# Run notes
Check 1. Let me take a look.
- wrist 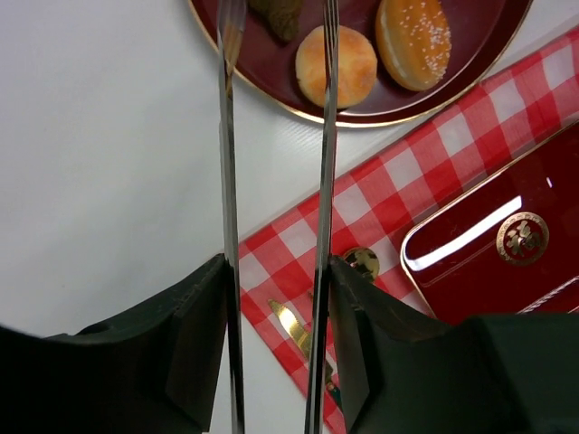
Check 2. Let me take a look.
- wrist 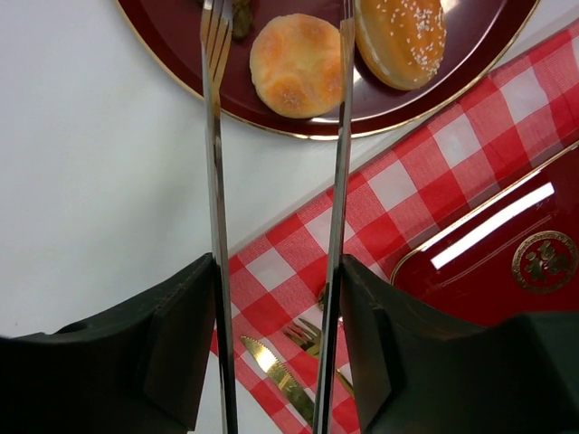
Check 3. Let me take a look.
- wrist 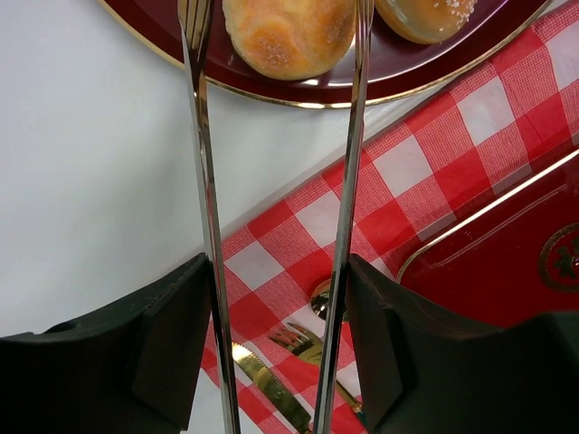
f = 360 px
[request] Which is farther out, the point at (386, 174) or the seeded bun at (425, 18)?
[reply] the point at (386, 174)
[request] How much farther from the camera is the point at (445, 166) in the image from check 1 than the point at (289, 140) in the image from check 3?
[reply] 112mm
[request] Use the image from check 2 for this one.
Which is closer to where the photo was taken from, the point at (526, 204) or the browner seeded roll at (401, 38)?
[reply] the browner seeded roll at (401, 38)
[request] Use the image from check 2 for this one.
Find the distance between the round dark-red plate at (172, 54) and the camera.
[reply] 243mm
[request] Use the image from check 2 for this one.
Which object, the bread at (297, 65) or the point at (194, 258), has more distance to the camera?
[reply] the point at (194, 258)
